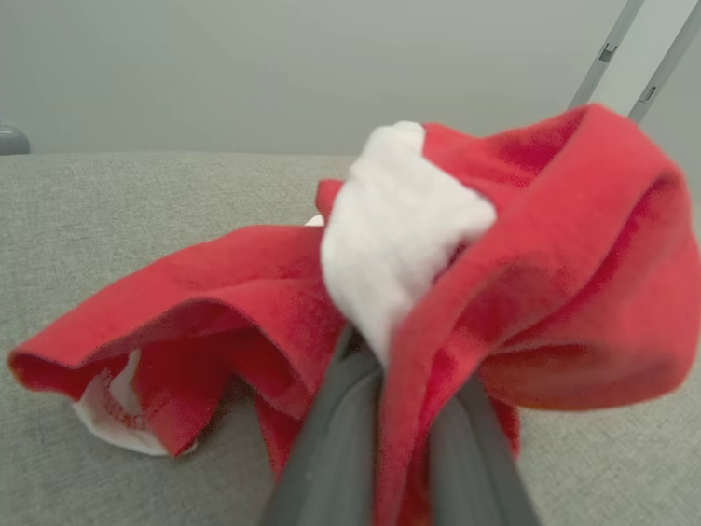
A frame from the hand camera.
The point at [150, 449] further away than the point at [116, 186]? Yes or no?
Answer:
no
The point at [513, 118] further away than the point at [9, 29]? Yes or no?
Answer:
yes
The point at [103, 386] further away than the point at [506, 60]? Yes or no?
Answer:
no
For this image, is the point at [140, 185] less than 16 centimetres away from the camera? Yes or no?
Answer:
no
From the point at [140, 185], how far is the point at [150, 449], in centimeters? Roughly is fine. Reply in plain English.
Answer:
approx 17 centimetres
How far off is the point at [9, 29] from the point at [513, 118], in centimeters? Roughly is fine. Reply in plain English.
Answer:
It comes to 84 centimetres.
